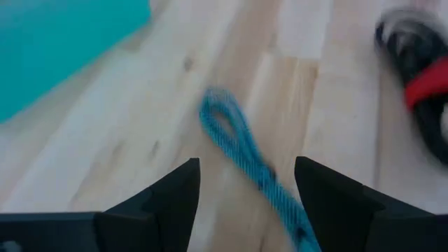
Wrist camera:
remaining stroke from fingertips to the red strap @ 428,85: 1.6in
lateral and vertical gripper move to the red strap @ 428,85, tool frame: right by 4.4in / up by 1.3in
